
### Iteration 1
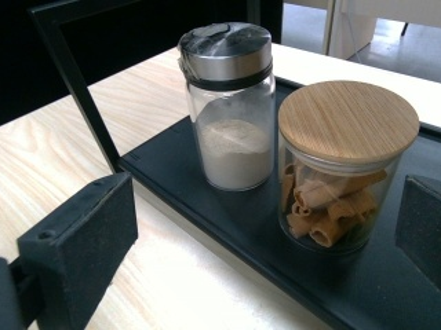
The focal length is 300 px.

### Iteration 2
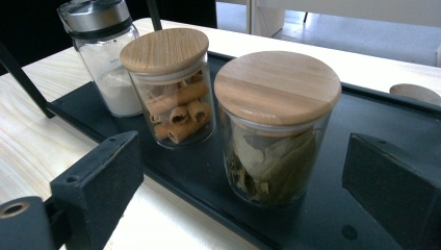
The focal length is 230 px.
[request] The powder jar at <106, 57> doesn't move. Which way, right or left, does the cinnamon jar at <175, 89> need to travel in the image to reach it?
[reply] Left.
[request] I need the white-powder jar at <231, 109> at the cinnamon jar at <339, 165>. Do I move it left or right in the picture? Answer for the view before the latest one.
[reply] Right.
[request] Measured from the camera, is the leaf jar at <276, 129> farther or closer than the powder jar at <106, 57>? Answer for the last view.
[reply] Closer.
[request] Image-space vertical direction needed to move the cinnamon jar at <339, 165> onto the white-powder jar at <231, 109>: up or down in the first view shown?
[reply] Up.
